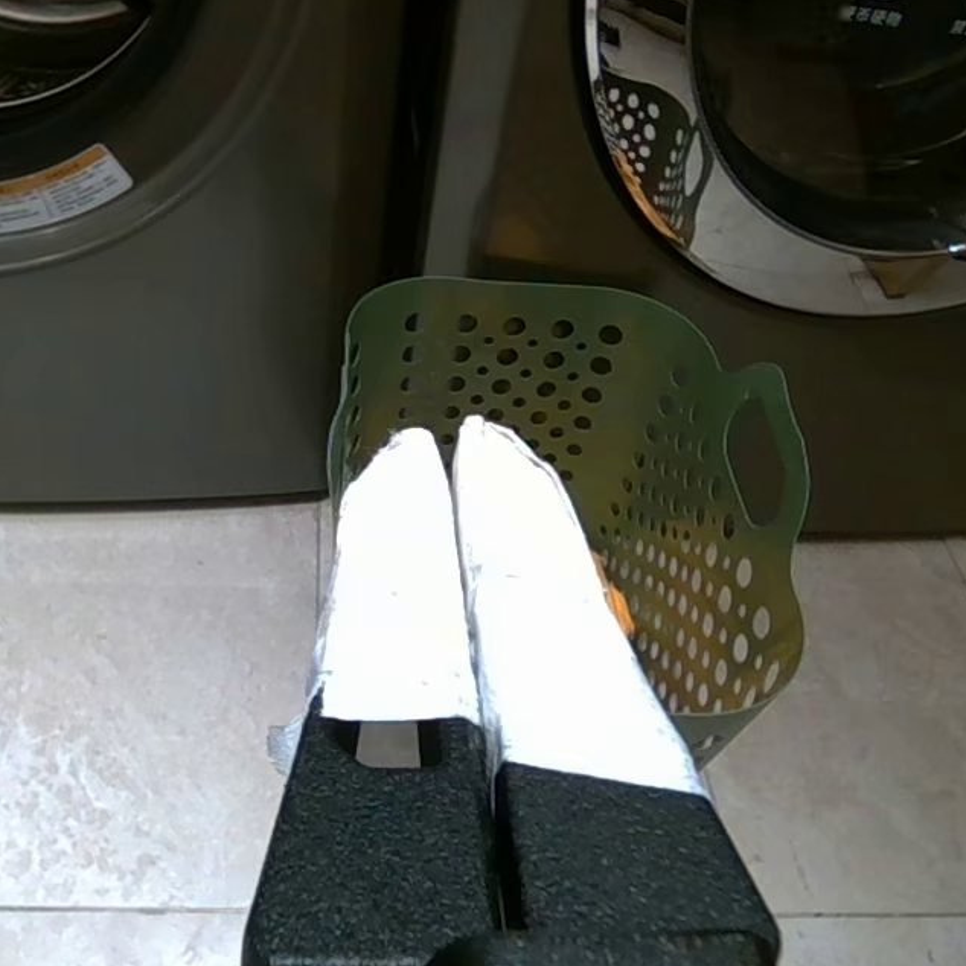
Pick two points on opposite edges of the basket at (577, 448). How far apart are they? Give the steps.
Physical span ≈ 38.3 cm
Edges: (366, 297), (797, 605)
Span in pixels = √((797 - 366)² + (605 - 297)²) = 530 px
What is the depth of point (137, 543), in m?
0.981
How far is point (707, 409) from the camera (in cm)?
73.6
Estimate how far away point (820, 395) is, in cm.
89.3
